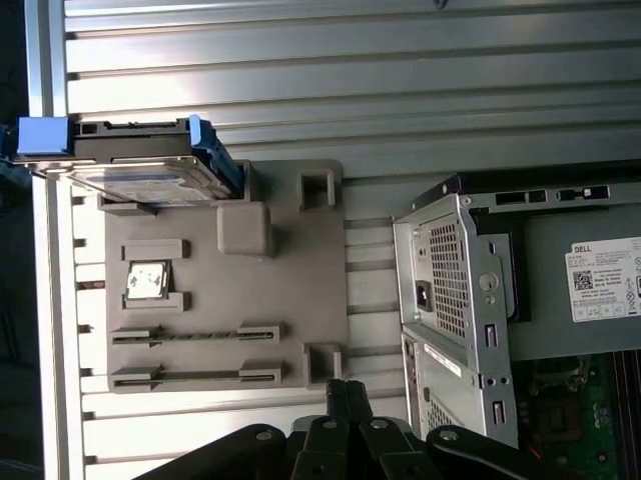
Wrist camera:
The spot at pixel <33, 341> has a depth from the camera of 114.3cm.
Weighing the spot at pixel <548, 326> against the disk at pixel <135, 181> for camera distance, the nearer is the spot at pixel <548, 326>.
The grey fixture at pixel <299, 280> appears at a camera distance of 36.2cm.
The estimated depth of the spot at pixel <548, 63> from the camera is 38.0cm.
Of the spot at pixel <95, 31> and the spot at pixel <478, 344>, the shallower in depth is the spot at pixel <478, 344>.
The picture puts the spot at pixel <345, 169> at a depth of 37.3cm.
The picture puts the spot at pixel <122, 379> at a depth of 33.3cm.
